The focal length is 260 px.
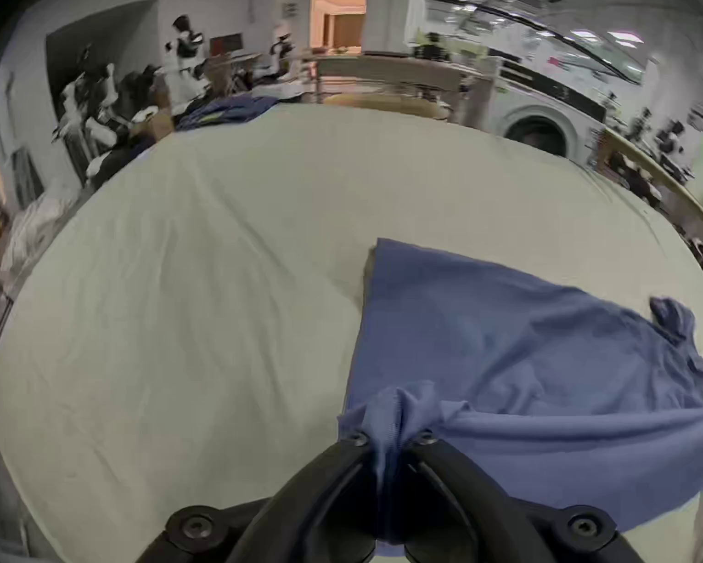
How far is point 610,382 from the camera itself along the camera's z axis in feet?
0.516

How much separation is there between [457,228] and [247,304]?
0.842 feet

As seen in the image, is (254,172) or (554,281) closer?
(554,281)

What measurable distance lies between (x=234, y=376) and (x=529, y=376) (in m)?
0.240

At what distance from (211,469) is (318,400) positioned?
0.098 meters

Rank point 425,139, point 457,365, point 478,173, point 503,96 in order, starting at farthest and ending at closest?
point 503,96
point 425,139
point 478,173
point 457,365

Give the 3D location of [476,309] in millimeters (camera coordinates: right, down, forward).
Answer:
(110, 24, 212)

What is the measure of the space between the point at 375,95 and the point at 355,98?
0.628 feet

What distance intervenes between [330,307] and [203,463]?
16.6 cm

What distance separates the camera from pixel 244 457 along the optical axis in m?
0.146

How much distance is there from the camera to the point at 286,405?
172mm

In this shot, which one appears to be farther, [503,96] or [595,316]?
[503,96]

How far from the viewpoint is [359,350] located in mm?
197

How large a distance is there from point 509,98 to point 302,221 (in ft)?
3.750

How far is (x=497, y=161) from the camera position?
0.490 meters

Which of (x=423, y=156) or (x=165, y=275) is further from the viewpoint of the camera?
(x=423, y=156)

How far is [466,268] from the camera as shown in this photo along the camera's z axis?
236mm

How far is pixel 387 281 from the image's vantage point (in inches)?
8.94

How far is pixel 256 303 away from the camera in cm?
22.9

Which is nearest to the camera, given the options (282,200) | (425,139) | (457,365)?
(457,365)

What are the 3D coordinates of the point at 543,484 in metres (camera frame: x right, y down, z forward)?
(0.115, 0.124, 0.096)

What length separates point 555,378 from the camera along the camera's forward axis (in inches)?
6.65

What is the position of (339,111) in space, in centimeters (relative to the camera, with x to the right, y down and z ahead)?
(-5.1, -50.5, 68.0)
